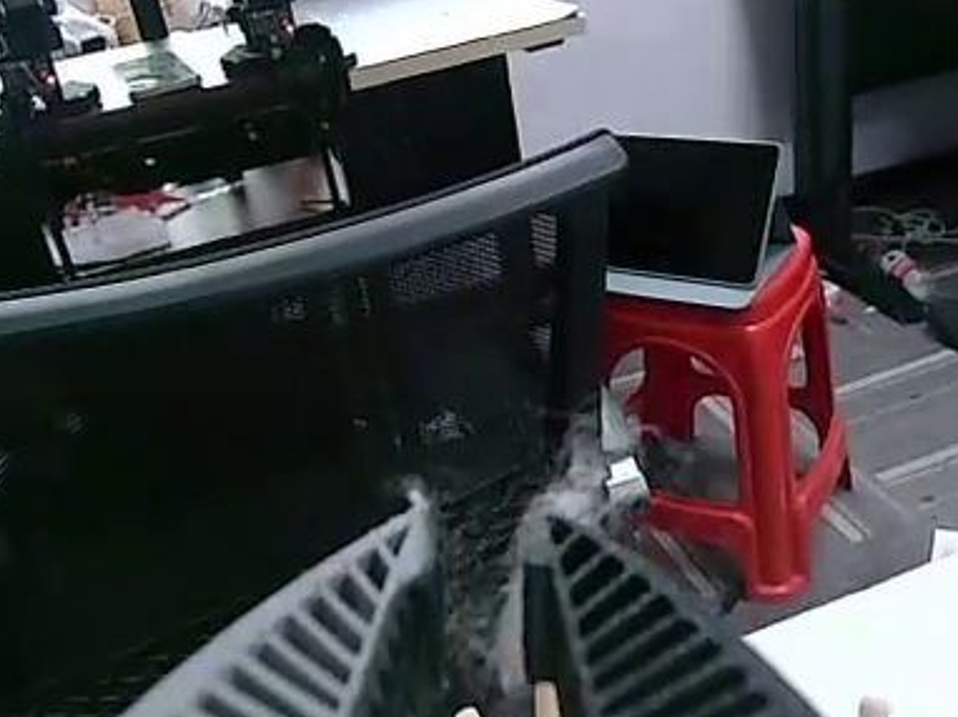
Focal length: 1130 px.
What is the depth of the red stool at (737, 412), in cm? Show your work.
Real size ≈ 39.7 cm
Endpoints: (708, 309), (791, 596)
Size in the image = √((791 − 708)² + (596 − 309)²) = 299 px
Depth = focal length × real size ÷ size in the image = 1130 × 39.7 ÷ 299 = 150.0 cm
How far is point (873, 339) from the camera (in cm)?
201.8
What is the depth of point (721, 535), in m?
1.45
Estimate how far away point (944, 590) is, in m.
0.51
